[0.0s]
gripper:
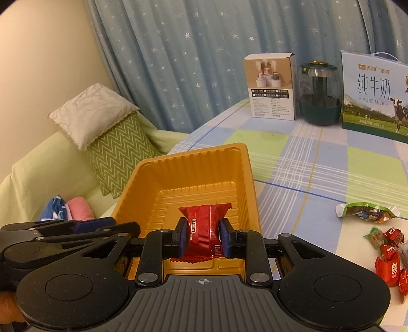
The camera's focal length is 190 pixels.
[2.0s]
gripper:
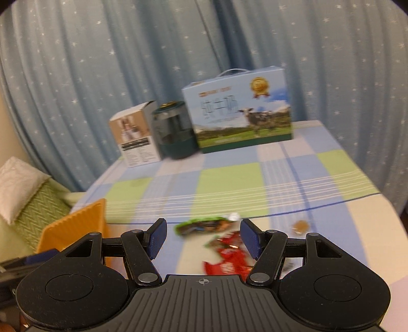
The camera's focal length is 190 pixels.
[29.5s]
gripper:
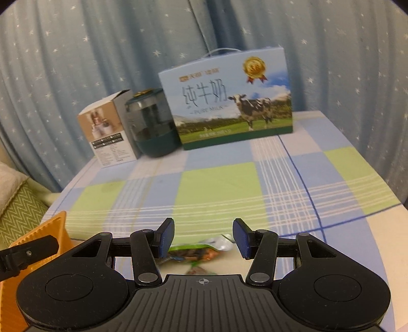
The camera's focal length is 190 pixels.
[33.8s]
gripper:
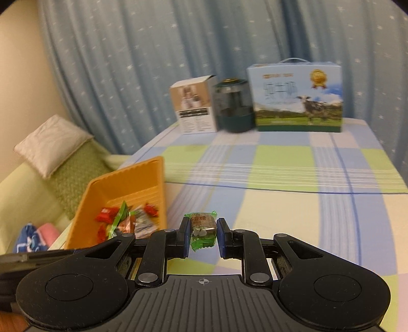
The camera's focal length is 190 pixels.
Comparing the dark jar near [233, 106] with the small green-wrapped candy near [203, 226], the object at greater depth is the dark jar.
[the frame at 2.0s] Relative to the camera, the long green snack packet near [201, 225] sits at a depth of 315 mm.
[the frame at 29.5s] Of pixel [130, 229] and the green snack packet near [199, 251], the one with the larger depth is pixel [130, 229].
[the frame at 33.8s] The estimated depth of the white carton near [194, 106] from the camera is 610 mm.
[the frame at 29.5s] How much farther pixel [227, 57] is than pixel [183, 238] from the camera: 64 mm.
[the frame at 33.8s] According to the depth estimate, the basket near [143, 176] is 455 mm from the camera.
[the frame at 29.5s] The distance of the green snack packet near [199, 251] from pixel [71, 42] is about 832 mm.
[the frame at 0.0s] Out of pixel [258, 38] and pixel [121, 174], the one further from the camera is pixel [121, 174].
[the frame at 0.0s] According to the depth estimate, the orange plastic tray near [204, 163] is 352 mm from the camera.
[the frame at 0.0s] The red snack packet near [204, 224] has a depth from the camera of 137 mm.
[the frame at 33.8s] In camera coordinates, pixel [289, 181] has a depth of 367 mm.
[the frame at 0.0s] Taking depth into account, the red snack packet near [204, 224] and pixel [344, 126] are 477 mm apart.
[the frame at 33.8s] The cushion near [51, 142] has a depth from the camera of 871 mm.
